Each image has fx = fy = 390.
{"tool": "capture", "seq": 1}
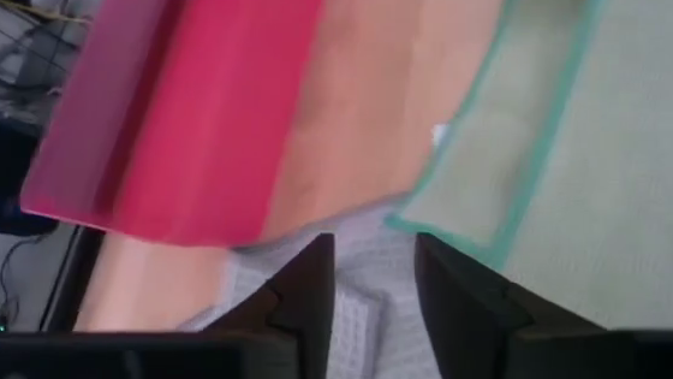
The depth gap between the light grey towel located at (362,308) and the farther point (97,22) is 4.9 inches.
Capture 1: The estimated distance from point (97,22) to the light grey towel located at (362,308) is 12.5 inches.
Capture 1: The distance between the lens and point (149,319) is 11.2 inches.
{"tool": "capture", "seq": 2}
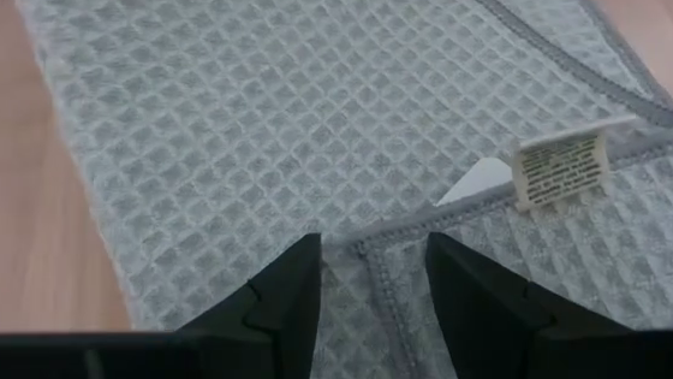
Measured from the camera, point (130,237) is 4.5 inches away.
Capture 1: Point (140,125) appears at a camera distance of 14.0 inches.
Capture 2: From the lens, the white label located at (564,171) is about 4.6 inches away.
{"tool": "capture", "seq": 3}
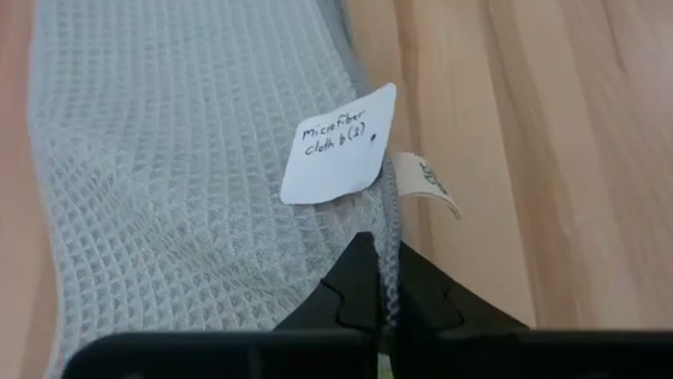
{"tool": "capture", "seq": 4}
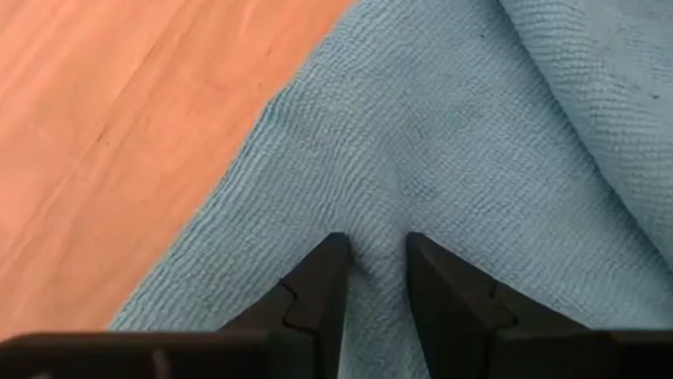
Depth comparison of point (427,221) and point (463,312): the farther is point (427,221).
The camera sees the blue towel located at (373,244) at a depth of 4.0 inches.
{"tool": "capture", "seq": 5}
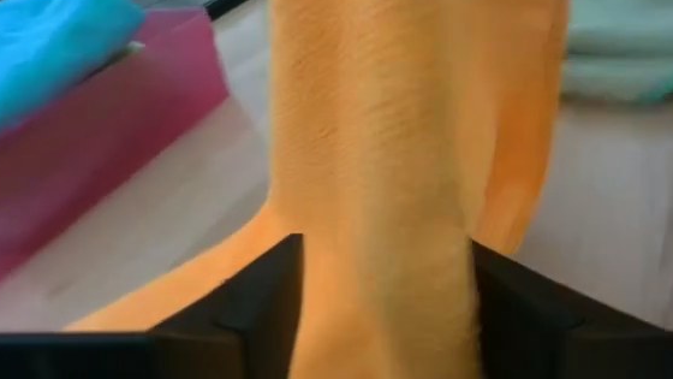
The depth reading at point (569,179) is 6.7 inches.
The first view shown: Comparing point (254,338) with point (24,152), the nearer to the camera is point (254,338).
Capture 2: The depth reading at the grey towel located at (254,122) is 5.1 inches.
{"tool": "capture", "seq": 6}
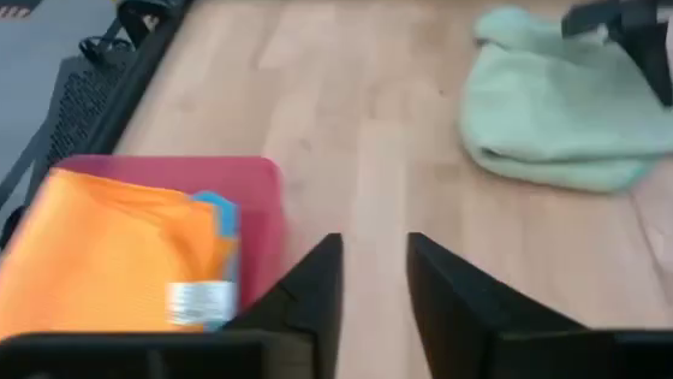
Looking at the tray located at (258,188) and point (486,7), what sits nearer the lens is the tray located at (258,188).
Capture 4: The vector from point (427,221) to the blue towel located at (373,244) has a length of 0.7 inches.
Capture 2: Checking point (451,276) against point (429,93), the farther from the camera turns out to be point (429,93).
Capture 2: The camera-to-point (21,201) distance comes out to 4.9 inches.
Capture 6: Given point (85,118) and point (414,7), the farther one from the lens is point (85,118).
